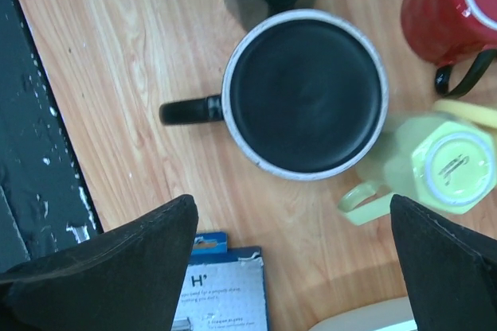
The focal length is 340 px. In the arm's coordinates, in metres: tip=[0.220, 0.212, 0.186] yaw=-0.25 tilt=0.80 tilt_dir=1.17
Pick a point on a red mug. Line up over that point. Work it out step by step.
Red mug: at (469, 13)
Spot straight below the gripper: (265, 167)
Offset right in the image ≈ 0.139 m
Offset up in the image ≈ 0.113 m
Image right, in the arm's axes = (cos(yaw), sin(yaw)) = (cos(-0.25), sin(-0.25)) = (0.969, -0.247)
Image up, in the arm's axes = (-sin(yaw), cos(yaw)) = (0.247, 0.969)
Move = offset right × image right + offset up × image up = 0.139 × (0.969, -0.247) + 0.113 × (0.247, 0.969) = (0.163, 0.075) m
Target = tip + move = (0.220, 0.212) + (0.163, 0.075) = (0.383, 0.287) m
Distance to move = √(0.163² + 0.075²) = 0.179 m
Lined up already (within 0.02 m)? 0.179 ≥ 0.02, so no
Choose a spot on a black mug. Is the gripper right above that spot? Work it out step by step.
Black mug: at (300, 104)
Spot straight below the gripper: (265, 167)
Offset right in the image ≈ 0.017 m
Offset up in the image ≈ 0.049 m
Image right, in the arm's axes = (cos(yaw), sin(yaw)) = (cos(-0.25), sin(-0.25)) = (0.969, -0.247)
Image up, in the arm's axes = (-sin(yaw), cos(yaw)) = (0.247, 0.969)
Move = offset right × image right + offset up × image up = 0.017 × (0.969, -0.247) + 0.049 × (0.247, 0.969) = (0.029, 0.043) m
Target = tip + move = (0.220, 0.212) + (0.029, 0.043) = (0.249, 0.255) m
Distance to move = √(0.029² + 0.043²) = 0.052 m
Lined up (within 0.02 m)? 0.052 ≥ 0.02, so no
